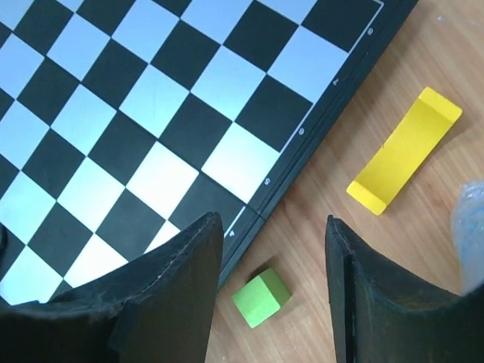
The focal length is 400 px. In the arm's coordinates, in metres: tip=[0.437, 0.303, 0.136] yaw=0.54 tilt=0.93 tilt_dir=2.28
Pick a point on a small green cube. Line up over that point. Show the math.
Small green cube: pixel (260, 296)
Going straight down, the gripper lands at: (311, 211)
Gap right in the image: about -0.037 m
Gap up in the image: about -0.055 m
Image right, in the arm's axes = (cos(yaw), sin(yaw)) = (cos(0.54), sin(0.54)) = (0.858, 0.514)
Image up, in the arm's axes = (-sin(yaw), cos(yaw)) = (-0.514, 0.858)
Move = gap right * image right + gap up * image up = -0.037 * (0.858, 0.514) + (-0.055) * (-0.514, 0.858) = (-0.003, -0.066) m
New position = tip + move = (0.437, 0.303) + (-0.003, -0.066) = (0.434, 0.237) m
Length of the move = sqrt((-0.003)^2 + (-0.066)^2) = 0.066 m
Already lined up (within 0.02 m)? 0.066 >= 0.02, so no
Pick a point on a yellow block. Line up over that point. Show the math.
Yellow block: pixel (405, 152)
Going straight down, the gripper lands at: (311, 211)
Gap right in the image: about 0.053 m
Gap up in the image: about 0.034 m
Image right, in the arm's axes = (cos(yaw), sin(yaw)) = (cos(0.54), sin(0.54)) = (0.858, 0.514)
Image up, in the arm's axes = (-sin(yaw), cos(yaw)) = (-0.514, 0.858)
Move = gap right * image right + gap up * image up = 0.053 * (0.858, 0.514) + 0.034 * (-0.514, 0.858) = (0.028, 0.056) m
New position = tip + move = (0.437, 0.303) + (0.028, 0.056) = (0.465, 0.359) m
Length of the move = sqrt(0.028^2 + 0.056^2) = 0.063 m
Already lined up (within 0.02 m)? 0.063 >= 0.02, so no
